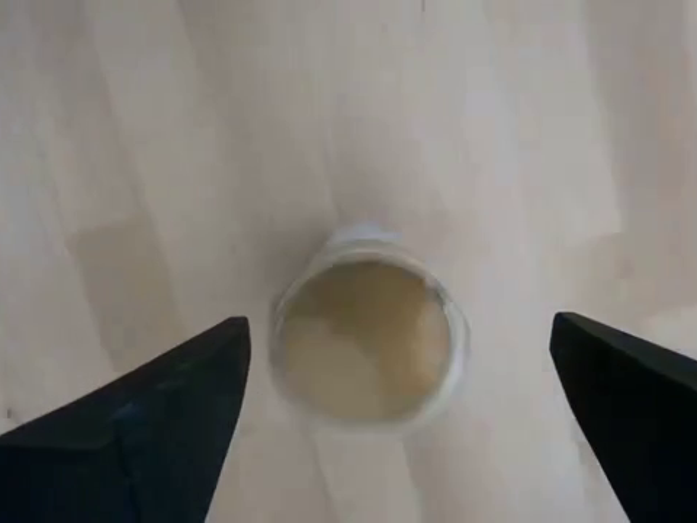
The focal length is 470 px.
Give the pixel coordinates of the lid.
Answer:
(368, 346)

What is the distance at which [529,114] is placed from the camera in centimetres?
23.2

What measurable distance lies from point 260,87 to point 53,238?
0.440ft

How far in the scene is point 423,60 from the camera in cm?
23.0

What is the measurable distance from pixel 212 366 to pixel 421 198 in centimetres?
17.5

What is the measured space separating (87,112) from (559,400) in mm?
287

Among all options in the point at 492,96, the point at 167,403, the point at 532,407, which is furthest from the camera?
the point at 532,407

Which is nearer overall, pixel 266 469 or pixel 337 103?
pixel 337 103

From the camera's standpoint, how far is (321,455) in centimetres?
26.1

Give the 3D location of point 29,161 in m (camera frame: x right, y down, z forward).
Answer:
(-0.163, -0.051, 0.243)

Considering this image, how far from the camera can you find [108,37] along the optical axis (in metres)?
0.233

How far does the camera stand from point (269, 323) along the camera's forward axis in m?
0.251

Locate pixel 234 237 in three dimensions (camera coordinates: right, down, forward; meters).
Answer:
(-0.059, -0.012, 0.245)

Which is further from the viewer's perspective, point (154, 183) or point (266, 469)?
point (266, 469)

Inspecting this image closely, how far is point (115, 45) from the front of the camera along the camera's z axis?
0.765ft

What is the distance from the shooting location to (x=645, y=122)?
23.1 cm

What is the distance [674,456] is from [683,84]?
22.6 cm

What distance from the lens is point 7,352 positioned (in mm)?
258
